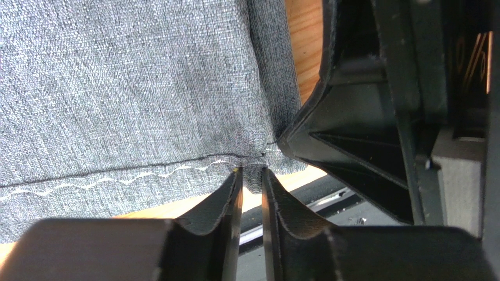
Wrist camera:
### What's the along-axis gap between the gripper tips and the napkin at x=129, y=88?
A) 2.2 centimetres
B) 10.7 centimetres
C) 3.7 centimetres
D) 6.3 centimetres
A) 2.2 centimetres

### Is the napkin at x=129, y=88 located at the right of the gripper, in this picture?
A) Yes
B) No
B) No

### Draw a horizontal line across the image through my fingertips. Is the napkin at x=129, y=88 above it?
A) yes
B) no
A) yes

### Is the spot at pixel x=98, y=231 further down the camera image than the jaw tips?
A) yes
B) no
A) yes

